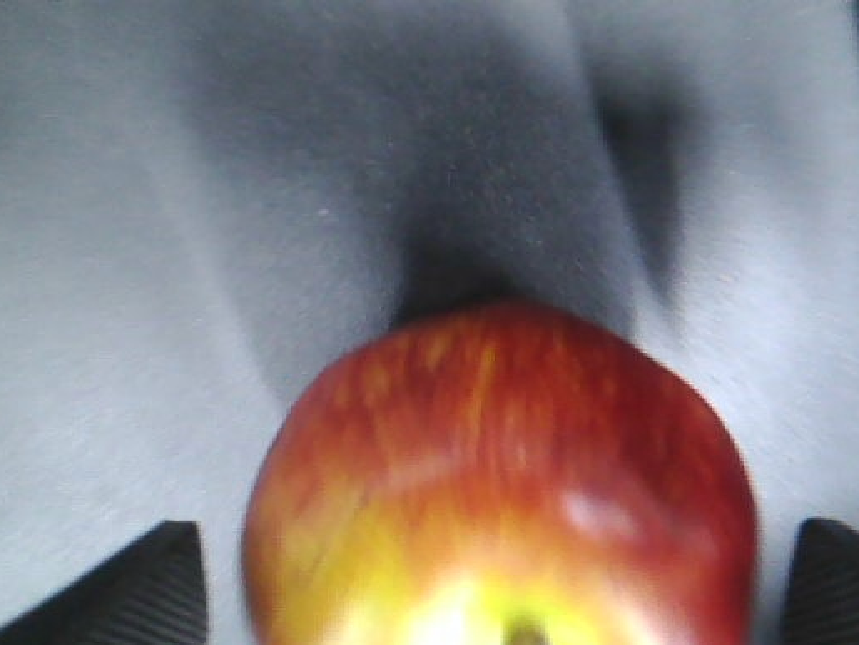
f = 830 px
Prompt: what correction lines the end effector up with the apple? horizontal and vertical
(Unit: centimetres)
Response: Right 0.0cm; up 2.5cm

